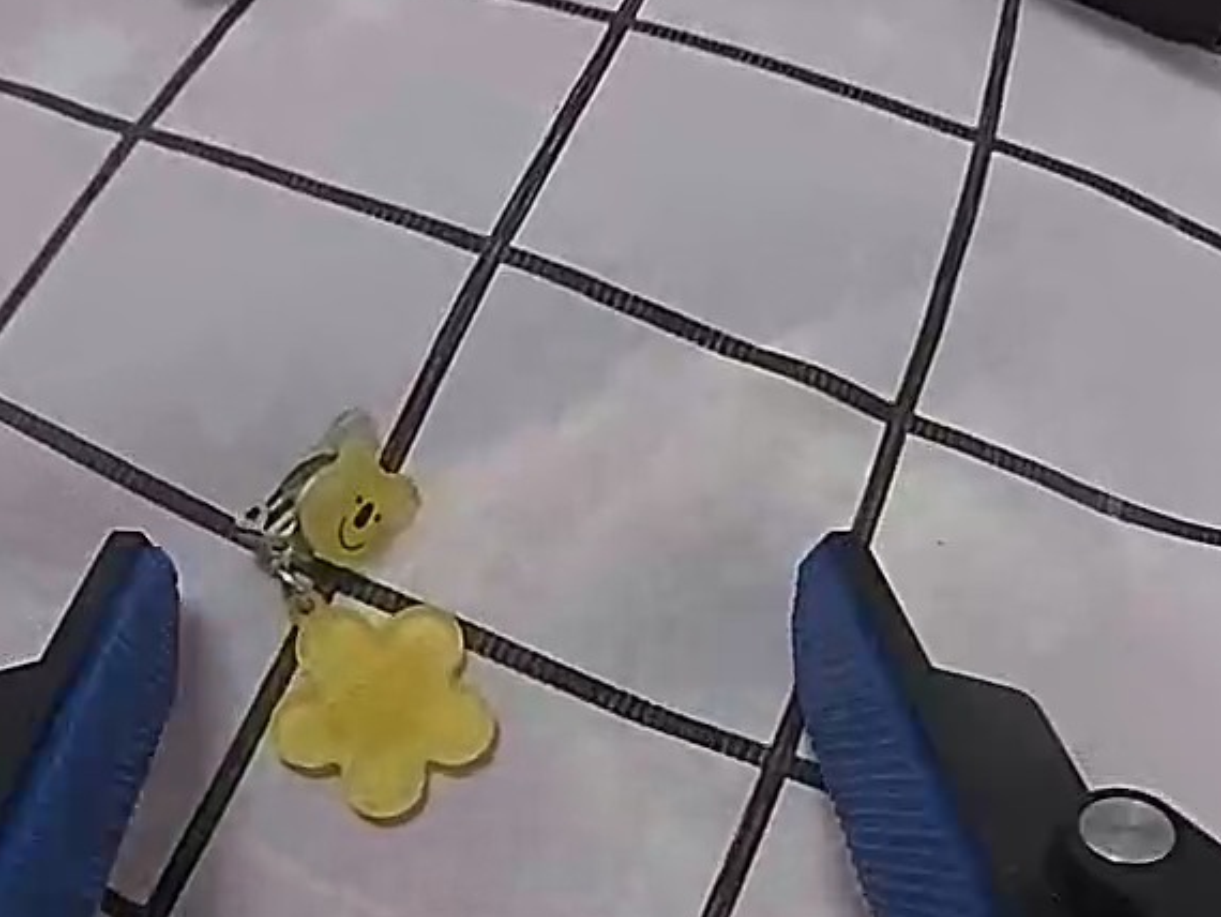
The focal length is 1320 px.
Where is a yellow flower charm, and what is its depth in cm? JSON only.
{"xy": [375, 712], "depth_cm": 11.7}
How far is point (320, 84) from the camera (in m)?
0.159
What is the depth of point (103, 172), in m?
0.152
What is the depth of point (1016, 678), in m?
0.115
